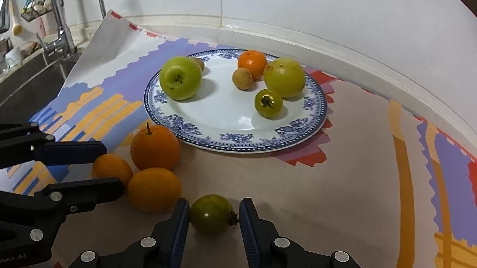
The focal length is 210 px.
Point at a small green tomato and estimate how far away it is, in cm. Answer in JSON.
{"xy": [211, 213], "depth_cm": 11.6}
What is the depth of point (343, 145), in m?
0.184
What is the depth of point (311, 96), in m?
0.222
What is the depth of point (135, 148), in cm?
14.9
